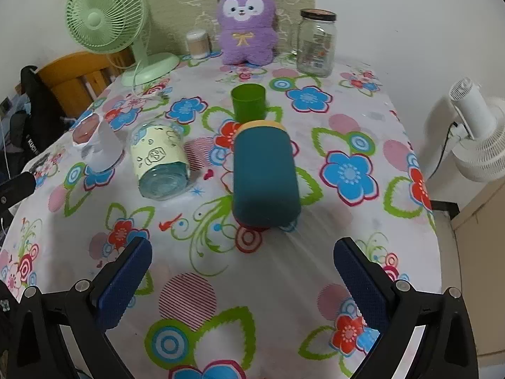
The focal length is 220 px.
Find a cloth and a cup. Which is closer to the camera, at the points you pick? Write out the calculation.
Cloth: pixel (231, 306), depth ≈ 16.9 cm
Cup: pixel (249, 97), depth ≈ 30.5 cm
Depths: 16.9 < 30.5
Answer: cloth
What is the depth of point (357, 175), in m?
0.24
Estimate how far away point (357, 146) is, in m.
0.27
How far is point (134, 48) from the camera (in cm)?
43.3
